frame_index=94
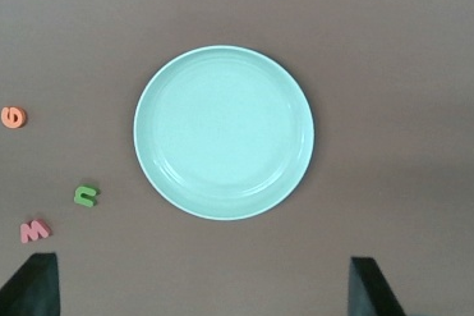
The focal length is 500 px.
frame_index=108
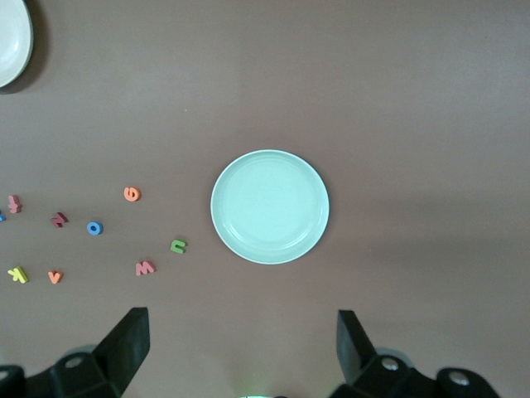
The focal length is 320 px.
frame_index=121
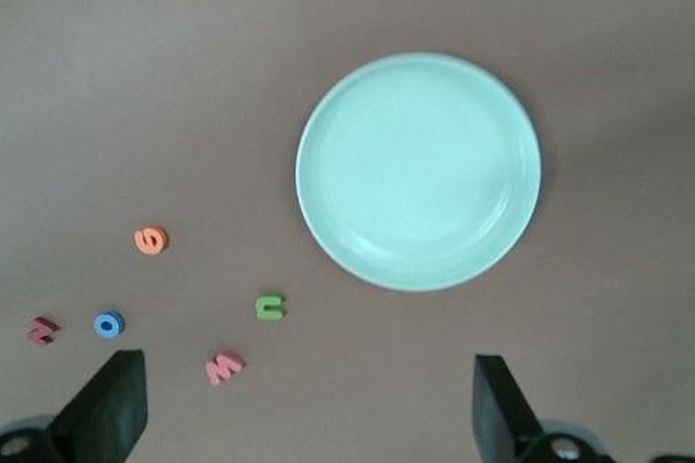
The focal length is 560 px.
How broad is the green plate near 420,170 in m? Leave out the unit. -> 0.199
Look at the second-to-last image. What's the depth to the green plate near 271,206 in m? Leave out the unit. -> 0.558
